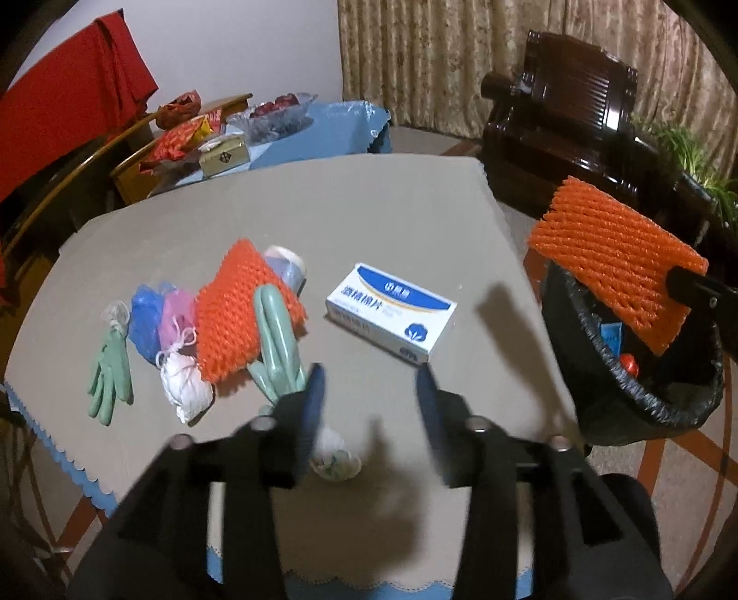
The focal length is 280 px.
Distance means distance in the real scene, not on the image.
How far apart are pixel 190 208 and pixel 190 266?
202 mm

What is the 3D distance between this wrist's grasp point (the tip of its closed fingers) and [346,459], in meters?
0.080

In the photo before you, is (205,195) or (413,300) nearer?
(413,300)

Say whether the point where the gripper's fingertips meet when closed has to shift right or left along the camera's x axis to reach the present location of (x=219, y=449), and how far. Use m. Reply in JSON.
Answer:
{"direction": "left", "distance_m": 0.043}

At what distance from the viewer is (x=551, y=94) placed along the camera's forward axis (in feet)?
3.433

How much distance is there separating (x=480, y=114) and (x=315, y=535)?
7.654 ft

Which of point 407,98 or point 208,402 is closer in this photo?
point 208,402

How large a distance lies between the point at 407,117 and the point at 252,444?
2510 mm

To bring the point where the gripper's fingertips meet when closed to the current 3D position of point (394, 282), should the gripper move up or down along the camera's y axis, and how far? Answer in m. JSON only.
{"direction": "up", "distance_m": 0.053}

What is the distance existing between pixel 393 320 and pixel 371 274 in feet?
0.180

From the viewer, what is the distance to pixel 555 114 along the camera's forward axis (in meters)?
1.092

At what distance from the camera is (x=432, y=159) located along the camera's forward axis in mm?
479

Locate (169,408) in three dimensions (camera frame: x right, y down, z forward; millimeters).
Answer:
(-206, 107, 221)

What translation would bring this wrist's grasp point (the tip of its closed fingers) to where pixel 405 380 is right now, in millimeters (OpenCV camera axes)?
(29, 30, 101)

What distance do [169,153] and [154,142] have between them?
2.242 feet

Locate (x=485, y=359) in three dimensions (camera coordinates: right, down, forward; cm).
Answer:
(10.2, 5.0, 23.5)

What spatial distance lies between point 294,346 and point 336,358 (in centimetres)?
7.4

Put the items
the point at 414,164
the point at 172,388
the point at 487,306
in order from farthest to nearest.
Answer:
the point at 414,164
the point at 487,306
the point at 172,388

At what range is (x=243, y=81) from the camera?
1.344 metres

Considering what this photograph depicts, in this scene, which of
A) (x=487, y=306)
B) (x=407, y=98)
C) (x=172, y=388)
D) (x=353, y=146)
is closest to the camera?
(x=172, y=388)

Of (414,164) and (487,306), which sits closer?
(487,306)

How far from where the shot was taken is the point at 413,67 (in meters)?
1.608

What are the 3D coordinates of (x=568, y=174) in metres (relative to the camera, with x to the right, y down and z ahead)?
(0.846, -0.551, 0.900)

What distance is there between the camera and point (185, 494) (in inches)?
1.75

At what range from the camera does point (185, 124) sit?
0.582m

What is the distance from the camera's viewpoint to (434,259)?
0.316 meters

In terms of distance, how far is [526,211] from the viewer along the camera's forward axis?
1192 millimetres
